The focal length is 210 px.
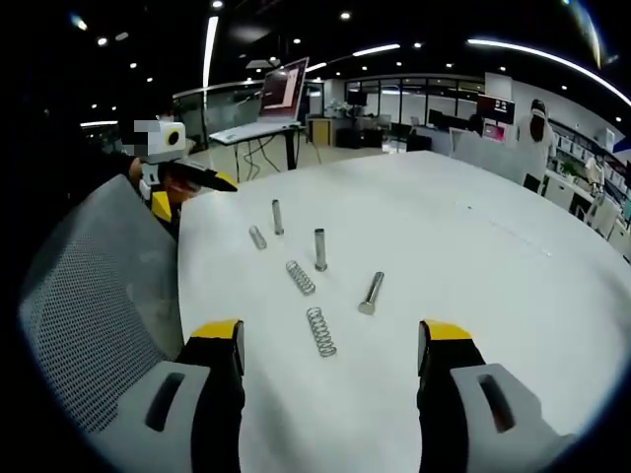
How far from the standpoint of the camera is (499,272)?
23.4cm

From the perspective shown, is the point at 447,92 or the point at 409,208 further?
the point at 447,92

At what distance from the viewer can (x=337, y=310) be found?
0.215 meters

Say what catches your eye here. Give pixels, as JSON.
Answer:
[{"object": "grey mesh chair", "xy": [89, 305]}]

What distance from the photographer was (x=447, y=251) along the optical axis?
0.288 meters

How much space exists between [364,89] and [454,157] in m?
5.173

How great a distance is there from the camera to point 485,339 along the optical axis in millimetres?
154

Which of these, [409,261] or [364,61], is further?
[364,61]

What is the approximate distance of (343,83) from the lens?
4.830 m

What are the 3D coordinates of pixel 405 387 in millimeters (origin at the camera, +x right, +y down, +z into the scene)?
(71, 131, 134)

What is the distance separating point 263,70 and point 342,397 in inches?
260.96

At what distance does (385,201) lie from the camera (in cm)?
44.9

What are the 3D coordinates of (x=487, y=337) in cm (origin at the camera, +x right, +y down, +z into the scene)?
(18.1, 11.2, 15.5)

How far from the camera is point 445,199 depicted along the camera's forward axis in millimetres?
463

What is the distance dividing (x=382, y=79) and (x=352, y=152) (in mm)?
2680

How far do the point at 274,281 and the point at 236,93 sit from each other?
6.240 meters

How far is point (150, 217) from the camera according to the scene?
282 mm
